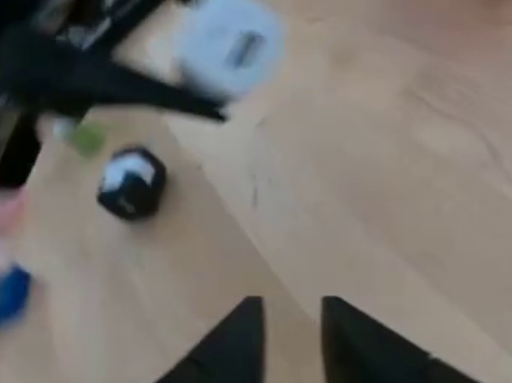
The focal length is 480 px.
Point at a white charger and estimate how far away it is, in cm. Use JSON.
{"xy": [231, 39], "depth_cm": 14.8}
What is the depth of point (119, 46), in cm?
53.3
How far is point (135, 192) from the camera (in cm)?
30.2
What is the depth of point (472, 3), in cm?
26.2
